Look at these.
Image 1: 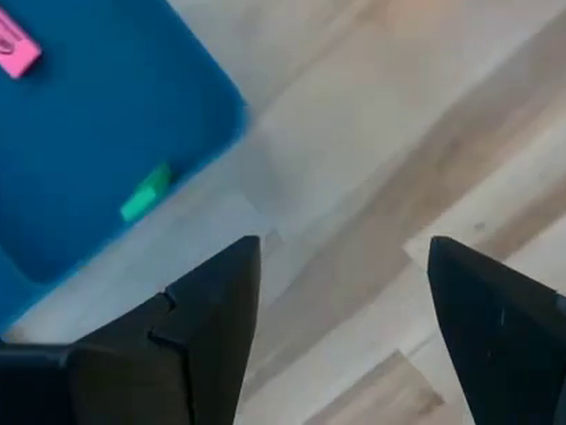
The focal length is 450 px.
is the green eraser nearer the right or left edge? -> Left.
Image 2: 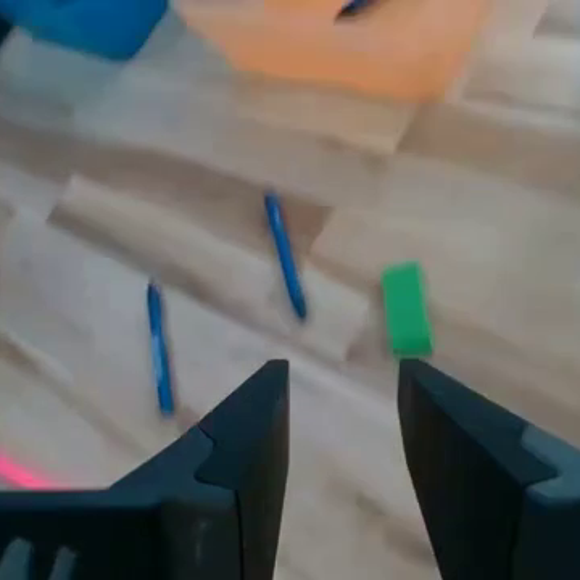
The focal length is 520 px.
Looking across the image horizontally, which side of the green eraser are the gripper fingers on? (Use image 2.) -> Left.
